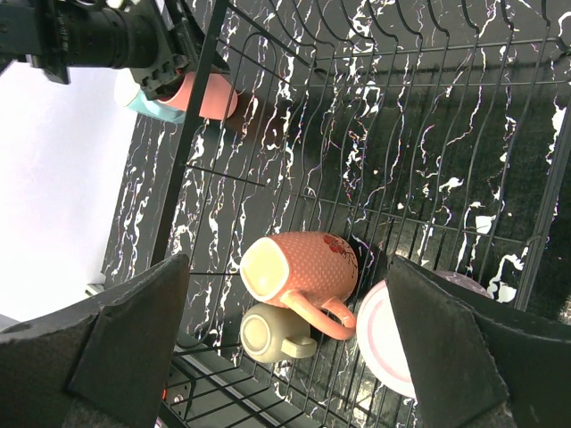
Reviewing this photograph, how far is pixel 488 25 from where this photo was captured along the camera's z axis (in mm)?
333

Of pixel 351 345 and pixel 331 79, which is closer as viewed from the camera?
pixel 351 345

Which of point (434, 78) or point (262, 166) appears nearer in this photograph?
point (434, 78)

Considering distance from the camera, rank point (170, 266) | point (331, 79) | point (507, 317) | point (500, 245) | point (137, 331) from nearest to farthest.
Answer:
point (507, 317) < point (137, 331) < point (170, 266) < point (500, 245) < point (331, 79)

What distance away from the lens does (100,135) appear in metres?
0.712

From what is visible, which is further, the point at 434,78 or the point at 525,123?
the point at 434,78

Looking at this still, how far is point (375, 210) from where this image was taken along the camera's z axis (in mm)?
378

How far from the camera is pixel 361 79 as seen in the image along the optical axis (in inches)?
16.17

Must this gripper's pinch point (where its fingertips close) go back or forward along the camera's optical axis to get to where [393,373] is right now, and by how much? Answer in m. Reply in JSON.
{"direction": "forward", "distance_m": 0.089}

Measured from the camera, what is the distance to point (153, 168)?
663 millimetres

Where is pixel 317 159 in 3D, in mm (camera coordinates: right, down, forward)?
(35, -73, 436)

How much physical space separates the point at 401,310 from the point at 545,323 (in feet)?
0.179

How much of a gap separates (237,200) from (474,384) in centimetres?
45.2

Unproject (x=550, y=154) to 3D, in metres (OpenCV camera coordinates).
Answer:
(0.220, -0.053, 0.290)

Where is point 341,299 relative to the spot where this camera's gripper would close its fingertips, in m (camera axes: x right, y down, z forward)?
(0.054, 0.062, 0.200)

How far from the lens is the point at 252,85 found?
0.525m

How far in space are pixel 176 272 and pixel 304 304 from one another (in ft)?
0.582

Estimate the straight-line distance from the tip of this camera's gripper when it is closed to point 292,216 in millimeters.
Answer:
297

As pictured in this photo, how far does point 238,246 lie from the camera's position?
1.637 ft

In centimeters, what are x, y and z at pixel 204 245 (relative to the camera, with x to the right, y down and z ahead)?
(-13.1, 4.3, 54.3)

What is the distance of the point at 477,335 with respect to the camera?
0.077 metres

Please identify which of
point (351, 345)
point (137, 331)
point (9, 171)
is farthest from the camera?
point (9, 171)

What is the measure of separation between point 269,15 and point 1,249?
625mm

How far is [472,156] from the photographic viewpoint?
0.302m

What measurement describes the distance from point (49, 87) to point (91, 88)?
0.072m

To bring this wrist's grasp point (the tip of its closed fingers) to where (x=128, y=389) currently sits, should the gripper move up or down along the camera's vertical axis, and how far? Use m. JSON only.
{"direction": "down", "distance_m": 0.028}

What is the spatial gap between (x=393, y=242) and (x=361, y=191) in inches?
2.70
